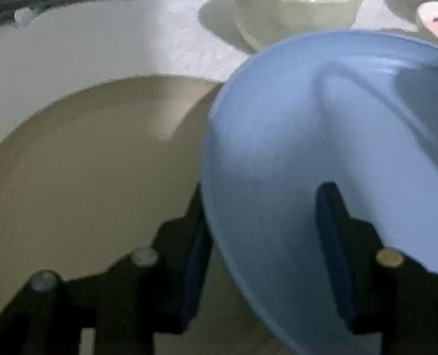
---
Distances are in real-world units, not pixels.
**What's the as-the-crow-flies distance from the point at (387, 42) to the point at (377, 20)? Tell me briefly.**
Looks like 18.8 centimeters.

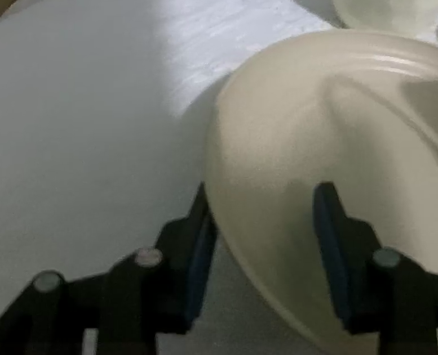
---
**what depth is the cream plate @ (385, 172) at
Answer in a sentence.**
It's roughly 14.8 centimeters from the lens.

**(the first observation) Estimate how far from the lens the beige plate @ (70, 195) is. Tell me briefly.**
17.7 centimeters from the camera.

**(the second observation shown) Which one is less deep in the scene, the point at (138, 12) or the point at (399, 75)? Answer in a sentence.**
Pretty sure it's the point at (399, 75).

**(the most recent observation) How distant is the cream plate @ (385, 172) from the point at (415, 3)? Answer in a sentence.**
It's about 15.6 centimeters.

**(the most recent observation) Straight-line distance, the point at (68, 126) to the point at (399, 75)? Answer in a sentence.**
It's about 19.9 centimeters.

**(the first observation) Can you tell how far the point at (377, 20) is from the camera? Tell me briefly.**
31.9 centimeters, roughly.

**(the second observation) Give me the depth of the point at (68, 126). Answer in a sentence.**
The camera is 19.2 centimeters from the point at (68, 126).

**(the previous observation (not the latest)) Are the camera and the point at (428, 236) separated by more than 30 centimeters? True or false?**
False

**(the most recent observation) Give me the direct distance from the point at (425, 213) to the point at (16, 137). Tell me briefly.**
Approximately 22.4 centimeters.

